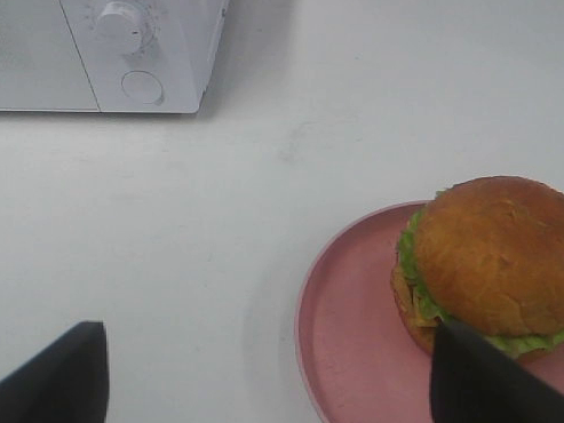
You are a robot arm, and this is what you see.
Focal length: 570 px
Estimate how much forward motion is left before the fingertips draw even with the pink plate at pixel [363, 360]. Reply in plain English. In the gripper's forward direction, the gap from the tips to the pink plate at pixel [363, 360] measures 0.211 m.
Is the burger at pixel [502, 258] on the gripper's right or left side? Reply in plain English. For alignment with the burger at pixel [502, 258], the direction of travel is right.
Tell me the sideways offset of the pink plate at pixel [363, 360] relative to the end effector. Reply in plain English. I need to move sideways to line up with the pink plate at pixel [363, 360], and the move is 0.064 m right.
